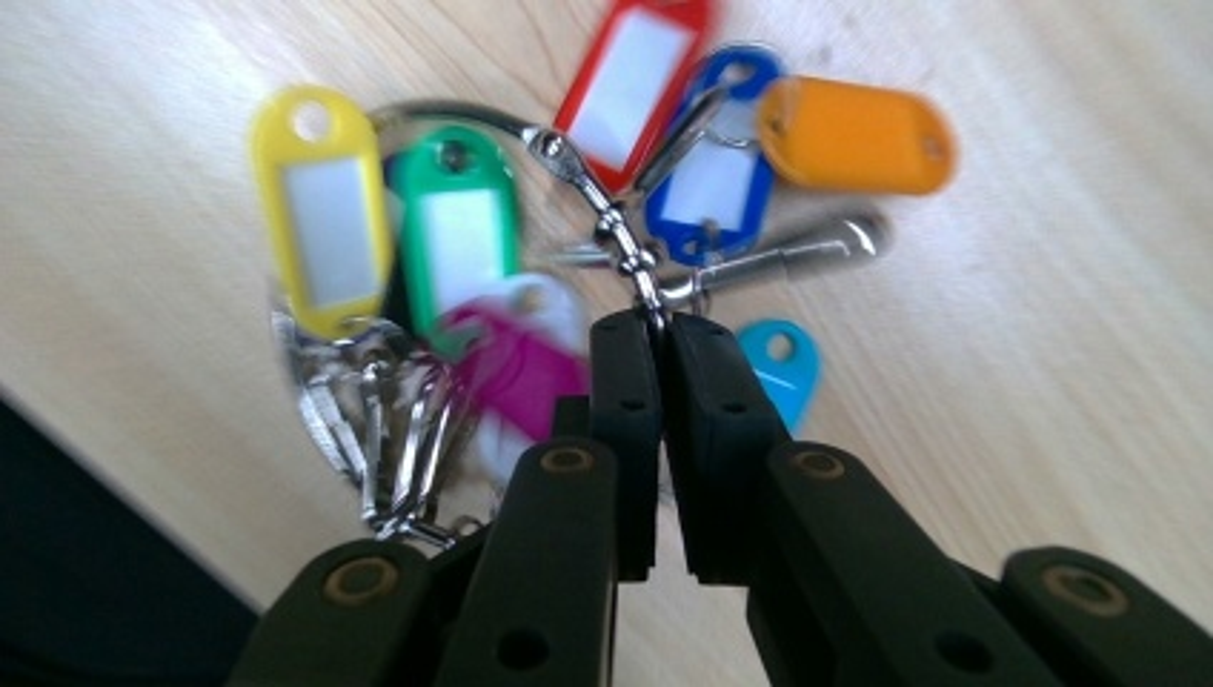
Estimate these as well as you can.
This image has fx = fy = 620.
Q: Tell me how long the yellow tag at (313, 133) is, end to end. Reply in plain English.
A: around 4.6 centimeters
